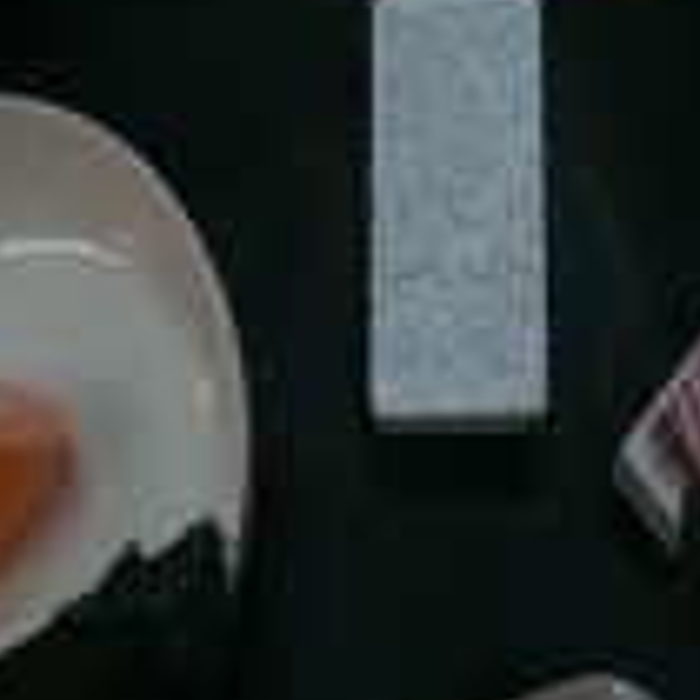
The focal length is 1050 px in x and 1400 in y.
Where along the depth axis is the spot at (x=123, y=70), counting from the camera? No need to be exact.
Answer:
0.23 m
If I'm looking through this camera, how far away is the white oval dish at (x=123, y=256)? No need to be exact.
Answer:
0.21 m
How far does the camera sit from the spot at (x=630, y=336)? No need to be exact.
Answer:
0.20 m
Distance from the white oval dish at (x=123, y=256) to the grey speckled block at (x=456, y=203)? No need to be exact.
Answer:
0.07 m
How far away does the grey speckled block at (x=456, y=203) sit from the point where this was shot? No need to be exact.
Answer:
0.20 m
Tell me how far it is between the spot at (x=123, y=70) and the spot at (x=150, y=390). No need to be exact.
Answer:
0.06 m
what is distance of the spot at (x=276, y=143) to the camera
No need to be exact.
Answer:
0.22 m
